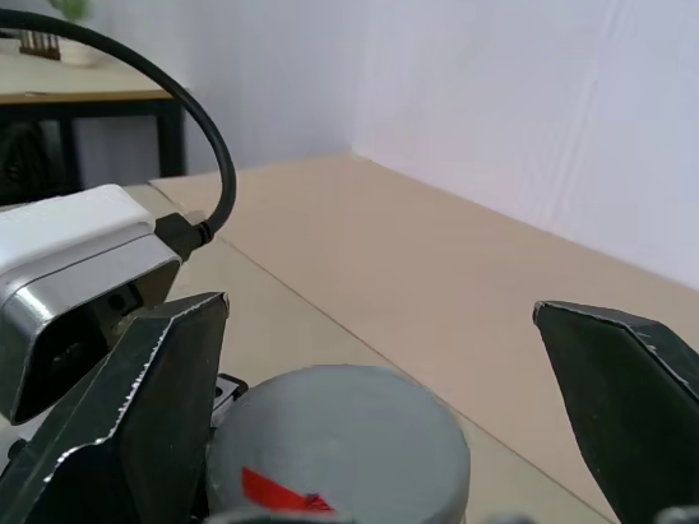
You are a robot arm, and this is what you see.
pixel <138, 374> depth ... 6.5 cm
pixel <447, 453> depth from viewpoint ... 10.0 cm
pixel <359, 380> camera depth ... 11.6 cm
pixel <683, 411> distance from lens ... 6.5 cm
farther of pixel <369, 138> and pixel <33, 323> ... pixel <369, 138>
